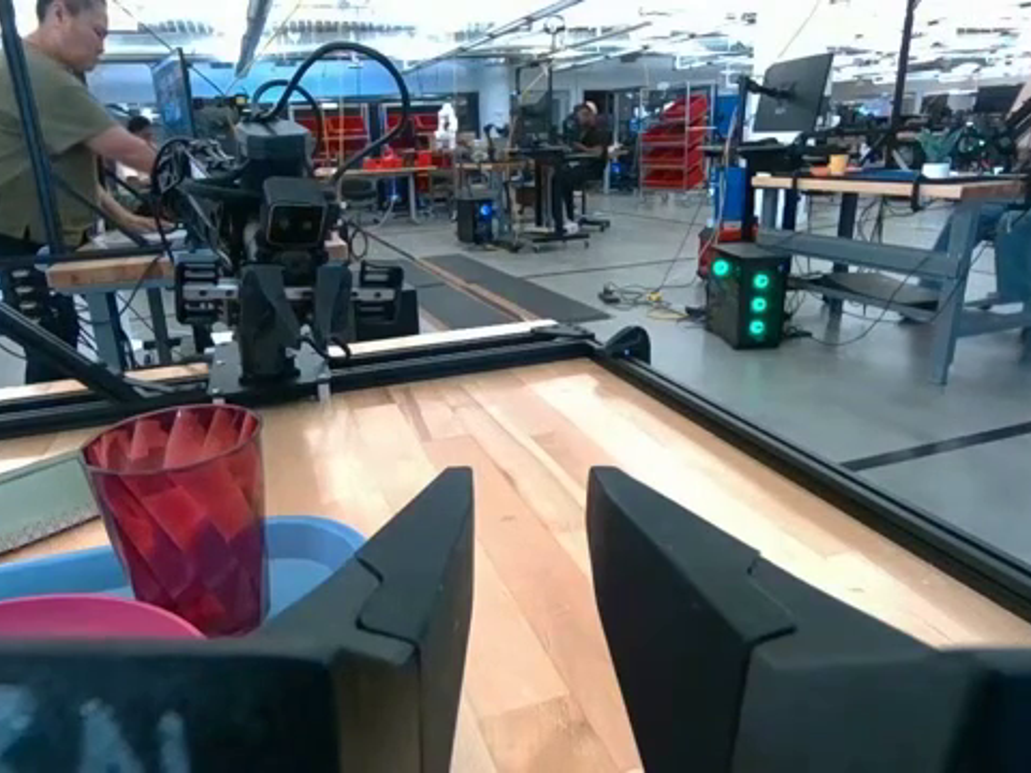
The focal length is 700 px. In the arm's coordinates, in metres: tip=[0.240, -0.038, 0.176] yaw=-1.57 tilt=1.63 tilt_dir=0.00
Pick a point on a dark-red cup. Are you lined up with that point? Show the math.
Dark-red cup: at (168, 447)
Where the gripper would land if it went straight down: below the picture
Gap right in the picture: about -0.177 m
Gap up in the picture: about 0.251 m
Picture right, in the arm's axes = (cos(yaw), sin(yaw)) = (cos(-1.57), sin(-1.57)) = (0.001, -1.000)
Picture up, in the arm's axes = (-sin(yaw), cos(yaw)) = (1.000, 0.001)
Move = gap right * picture right + gap up * picture up = -0.177 * (0.001, -1.000) + 0.251 * (1.000, 0.001) = (0.251, 0.177) m
Goal = tip + move = (0.240, -0.038) + (0.251, 0.177) = (0.491, 0.139) m
Distance to move = sqrt(0.251^2 + 0.177^2) = 0.307 m
Lined up (within 0.02 m)? 0.307 >= 0.02, so no
